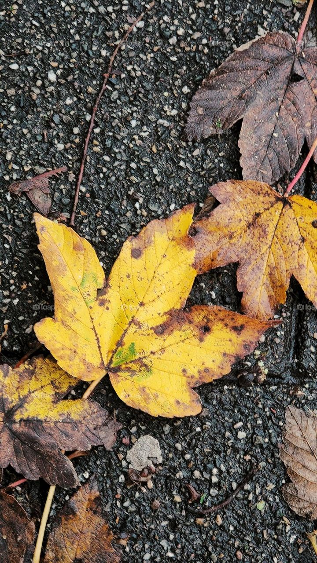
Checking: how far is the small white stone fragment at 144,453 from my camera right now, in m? 0.379 m
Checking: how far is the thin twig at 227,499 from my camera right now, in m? 0.380 m
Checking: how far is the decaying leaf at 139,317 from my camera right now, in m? 0.359 m
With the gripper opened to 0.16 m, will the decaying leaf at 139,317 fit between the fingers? yes
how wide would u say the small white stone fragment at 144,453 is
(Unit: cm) 2.0 cm
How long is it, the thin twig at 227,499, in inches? 1.5 in
